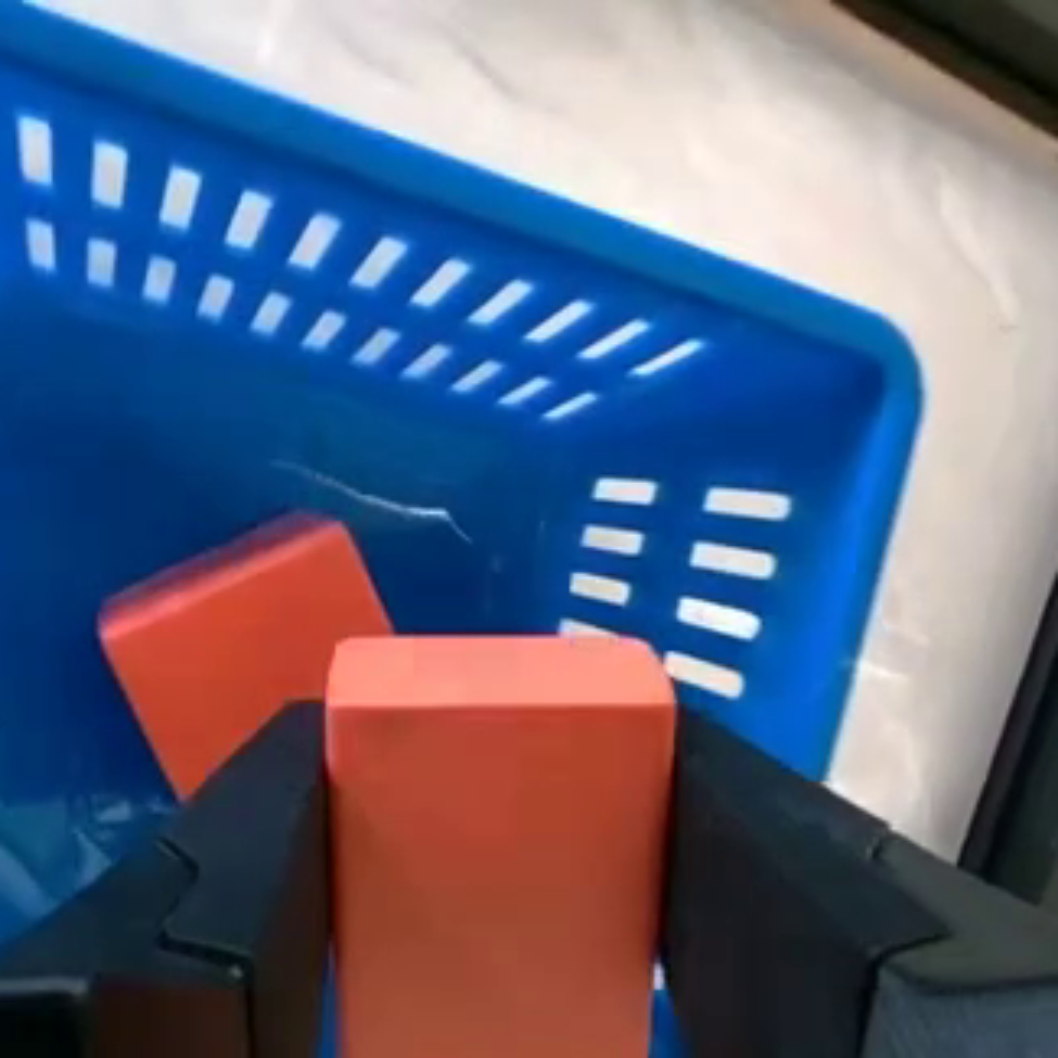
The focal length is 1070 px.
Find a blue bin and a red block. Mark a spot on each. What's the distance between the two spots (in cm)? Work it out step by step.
Blue bin: pixel (92, 310), depth ≈ 14.2 cm
Red block: pixel (222, 633), depth ≈ 12.5 cm
Gap across the image ≈ 4.7 cm
Depth gap = 14.2 − 12.5 = 1.7 cm
Total distance = √(gap across the image² + depth gap²) = √(4.7² + 1.7²) = 5.0 cm
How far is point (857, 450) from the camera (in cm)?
12.0
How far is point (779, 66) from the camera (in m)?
0.175
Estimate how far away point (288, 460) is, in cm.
15.1
